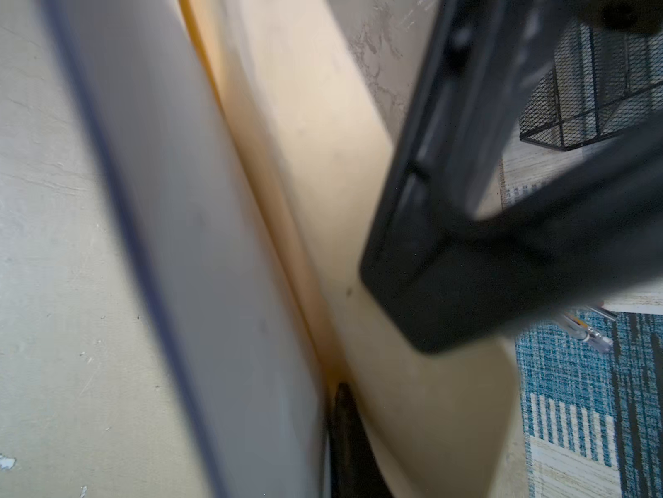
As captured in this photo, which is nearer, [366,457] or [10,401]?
[366,457]

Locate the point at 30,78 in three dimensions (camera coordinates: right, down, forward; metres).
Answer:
(-0.205, -0.108, 0.186)

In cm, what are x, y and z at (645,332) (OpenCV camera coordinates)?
(43.1, 10.6, 38.9)

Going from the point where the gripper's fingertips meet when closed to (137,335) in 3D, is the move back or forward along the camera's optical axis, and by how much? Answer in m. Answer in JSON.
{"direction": "forward", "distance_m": 0.113}

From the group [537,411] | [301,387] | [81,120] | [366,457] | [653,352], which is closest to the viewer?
[366,457]

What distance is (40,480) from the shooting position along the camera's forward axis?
0.177m

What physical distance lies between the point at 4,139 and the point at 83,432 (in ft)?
0.618

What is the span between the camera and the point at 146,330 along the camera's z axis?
0.212 m

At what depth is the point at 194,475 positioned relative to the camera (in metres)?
0.221

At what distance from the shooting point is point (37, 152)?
0.608 ft

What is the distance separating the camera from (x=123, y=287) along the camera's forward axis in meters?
0.206

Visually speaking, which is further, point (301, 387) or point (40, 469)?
point (40, 469)

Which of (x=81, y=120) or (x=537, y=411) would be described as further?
(x=537, y=411)

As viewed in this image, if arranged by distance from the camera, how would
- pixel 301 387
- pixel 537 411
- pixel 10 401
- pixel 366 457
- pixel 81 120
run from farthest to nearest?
pixel 537 411, pixel 81 120, pixel 10 401, pixel 301 387, pixel 366 457

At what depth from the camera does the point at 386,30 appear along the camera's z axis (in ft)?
1.249

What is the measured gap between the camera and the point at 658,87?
36.5 centimetres

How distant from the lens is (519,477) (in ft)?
1.526

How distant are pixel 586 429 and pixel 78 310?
2.171ft

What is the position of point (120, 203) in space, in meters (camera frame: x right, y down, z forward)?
(-0.159, -0.032, 0.208)

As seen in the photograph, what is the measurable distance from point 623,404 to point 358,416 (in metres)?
0.552

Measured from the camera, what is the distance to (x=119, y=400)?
0.200 m

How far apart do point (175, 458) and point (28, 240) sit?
0.587ft

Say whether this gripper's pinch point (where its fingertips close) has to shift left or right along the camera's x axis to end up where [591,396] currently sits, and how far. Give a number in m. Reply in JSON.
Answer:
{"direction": "right", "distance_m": 0.400}

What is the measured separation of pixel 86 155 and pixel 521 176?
0.598 m

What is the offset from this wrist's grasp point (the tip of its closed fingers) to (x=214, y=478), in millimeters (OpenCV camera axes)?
(-96, 125, 133)

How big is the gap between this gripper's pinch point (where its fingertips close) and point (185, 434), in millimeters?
190
